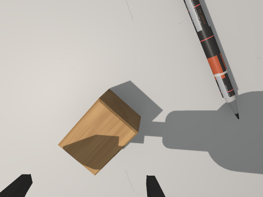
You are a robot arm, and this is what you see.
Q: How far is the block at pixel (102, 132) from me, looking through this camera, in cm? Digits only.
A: 14.2
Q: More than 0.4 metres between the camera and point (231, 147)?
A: Nope.
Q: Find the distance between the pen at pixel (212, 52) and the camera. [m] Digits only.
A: 0.147
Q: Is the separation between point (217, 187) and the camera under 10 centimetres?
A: Nope.
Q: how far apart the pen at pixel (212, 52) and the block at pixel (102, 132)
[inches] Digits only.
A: 4.0
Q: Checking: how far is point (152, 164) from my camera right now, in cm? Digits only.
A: 18.6
